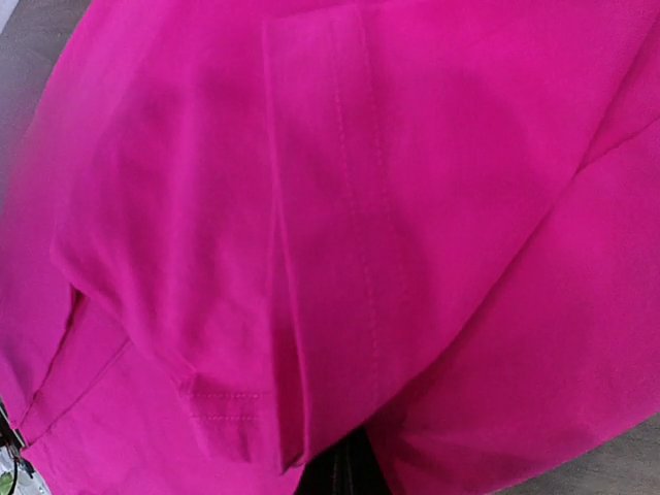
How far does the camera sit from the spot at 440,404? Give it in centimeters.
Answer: roughly 7.6 centimetres
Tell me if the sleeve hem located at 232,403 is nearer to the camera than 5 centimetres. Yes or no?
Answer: no
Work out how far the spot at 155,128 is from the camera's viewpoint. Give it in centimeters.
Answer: roughly 8.6 centimetres
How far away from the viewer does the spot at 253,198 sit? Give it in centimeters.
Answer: roughly 8.3 centimetres
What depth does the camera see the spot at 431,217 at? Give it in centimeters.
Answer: roughly 6.9 centimetres
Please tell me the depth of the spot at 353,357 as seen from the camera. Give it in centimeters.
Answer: roughly 7.1 centimetres
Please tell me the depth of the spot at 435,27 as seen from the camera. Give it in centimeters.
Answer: roughly 6.3 centimetres
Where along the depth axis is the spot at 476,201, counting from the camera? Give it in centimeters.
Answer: roughly 6.6 centimetres
